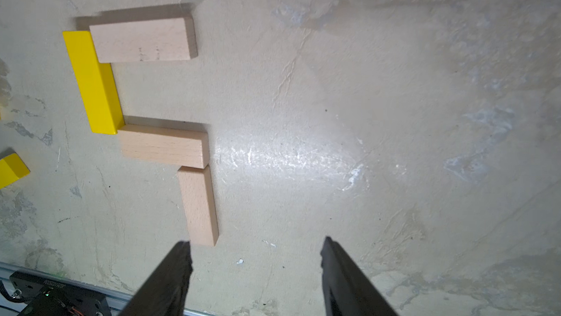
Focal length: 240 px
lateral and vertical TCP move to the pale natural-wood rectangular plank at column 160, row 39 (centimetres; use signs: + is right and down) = [-7.8, -6.2]
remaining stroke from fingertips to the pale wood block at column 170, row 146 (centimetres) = 13.0
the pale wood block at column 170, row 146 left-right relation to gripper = left
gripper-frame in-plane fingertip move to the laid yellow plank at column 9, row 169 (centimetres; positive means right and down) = [-31.8, 9.2]
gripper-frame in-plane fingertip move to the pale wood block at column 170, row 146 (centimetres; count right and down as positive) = [-8.4, 2.8]
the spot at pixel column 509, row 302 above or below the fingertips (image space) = below
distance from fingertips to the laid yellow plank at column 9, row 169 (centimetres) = 37.7
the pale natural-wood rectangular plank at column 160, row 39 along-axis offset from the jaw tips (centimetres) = 13.4
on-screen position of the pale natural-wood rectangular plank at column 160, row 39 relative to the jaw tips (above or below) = above
